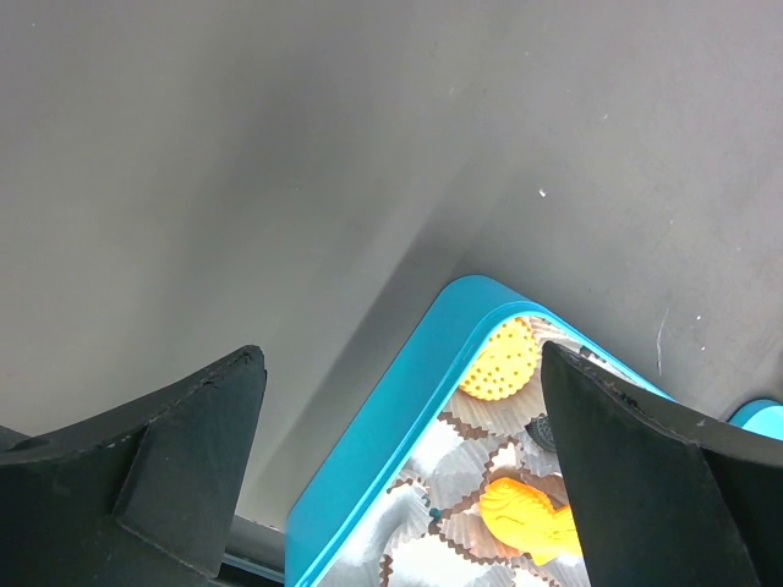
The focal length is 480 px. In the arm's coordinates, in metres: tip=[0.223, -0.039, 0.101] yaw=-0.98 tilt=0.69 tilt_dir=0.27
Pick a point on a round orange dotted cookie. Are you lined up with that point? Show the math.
Round orange dotted cookie: pixel (507, 361)
Where the gripper would land if lowered vertically: (357, 296)
Offset right in the image ≈ 0.073 m
Offset up in the image ≈ -0.036 m
Image right, in the arm's axes = (cos(yaw), sin(yaw)) = (cos(-0.98), sin(-0.98)) = (0.557, -0.830)
Image up, in the arm's axes = (-sin(yaw), cos(yaw)) = (0.830, 0.557)
Move = offset right × image right + offset up × image up = 0.073 × (0.557, -0.830) + (-0.036) × (0.830, 0.557) = (0.011, -0.081) m
Goal = tip + move = (0.223, -0.039) + (0.011, -0.081) = (0.234, -0.120) m
Distance to move = √(0.011² + (-0.081)²) = 0.082 m
Lined up (within 0.02 m)? 0.082 ≥ 0.02, so no
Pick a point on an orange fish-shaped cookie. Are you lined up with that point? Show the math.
Orange fish-shaped cookie: pixel (520, 516)
Where the gripper would land if lowered vertically: (357, 296)
Offset right in the image ≈ 0.081 m
Offset up in the image ≈ -0.122 m
Image right, in the arm's axes = (cos(yaw), sin(yaw)) = (cos(-0.98), sin(-0.98)) = (0.557, -0.830)
Image up, in the arm's axes = (-sin(yaw), cos(yaw)) = (0.830, 0.557)
Move = offset right × image right + offset up × image up = 0.081 × (0.557, -0.830) + (-0.122) × (0.830, 0.557) = (-0.056, -0.135) m
Goal = tip + move = (0.223, -0.039) + (-0.056, -0.135) = (0.167, -0.174) m
Distance to move = √((-0.056)² + (-0.135)²) = 0.146 m
Lined up (within 0.02 m)? 0.146 ≥ 0.02, so no
